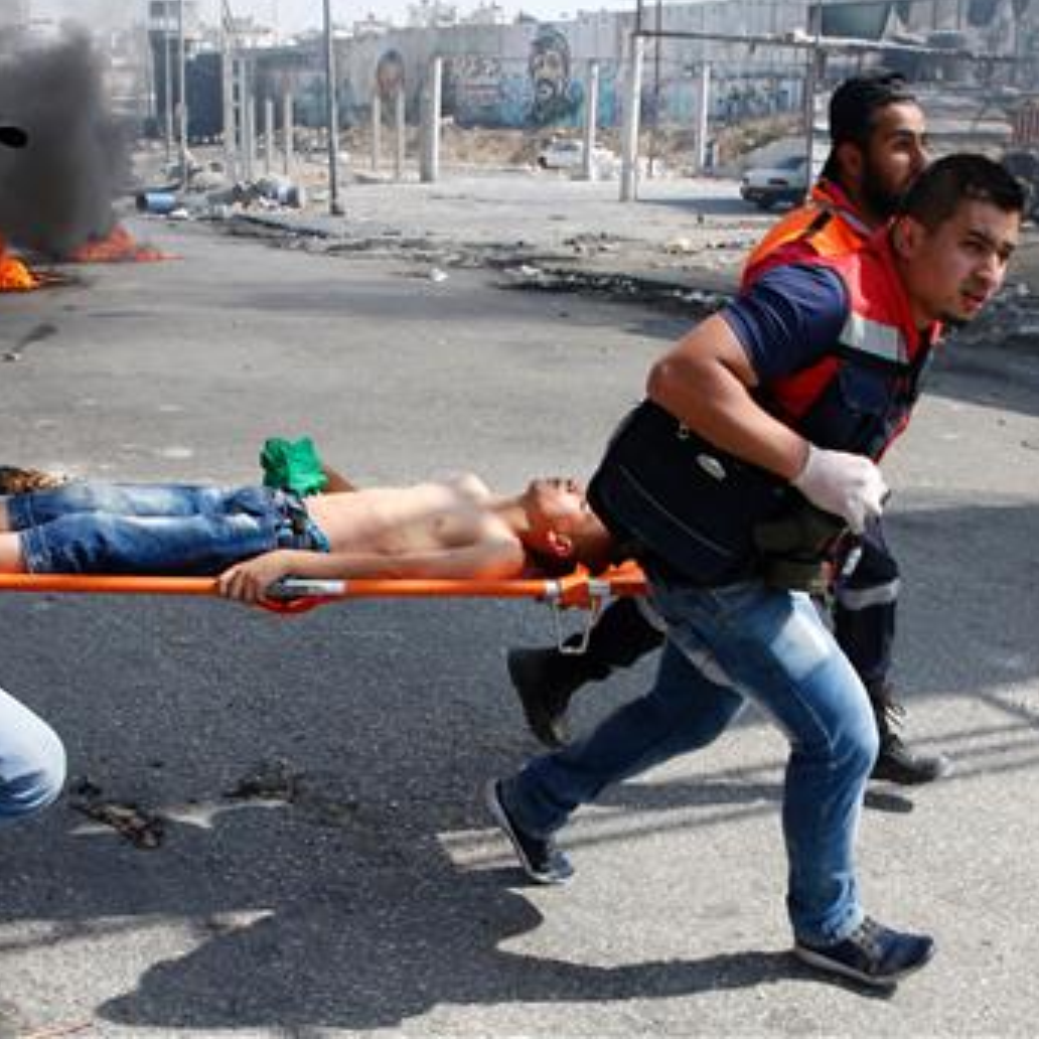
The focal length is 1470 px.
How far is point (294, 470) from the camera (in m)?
4.332
